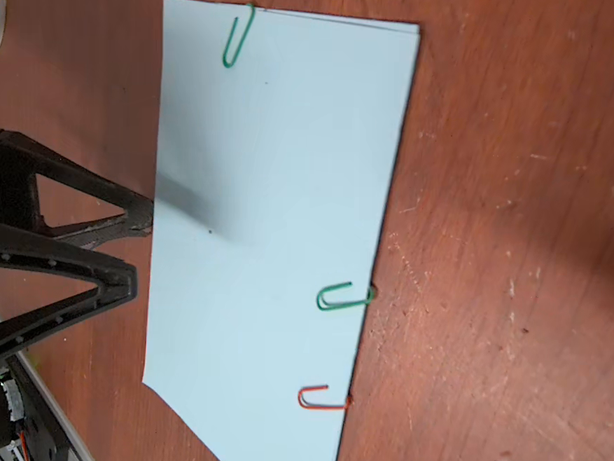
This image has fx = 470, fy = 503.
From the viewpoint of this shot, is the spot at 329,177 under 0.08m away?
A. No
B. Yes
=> A. No
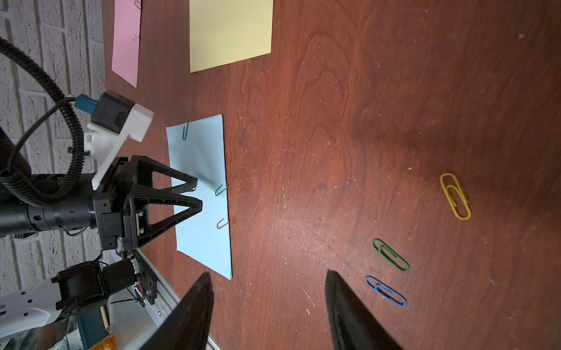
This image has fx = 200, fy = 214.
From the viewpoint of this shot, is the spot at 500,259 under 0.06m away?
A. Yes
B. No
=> B. No
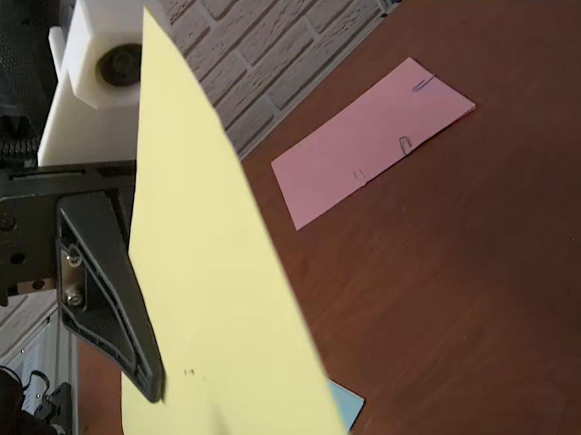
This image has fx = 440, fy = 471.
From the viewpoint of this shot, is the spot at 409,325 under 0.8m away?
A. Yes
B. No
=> A. Yes
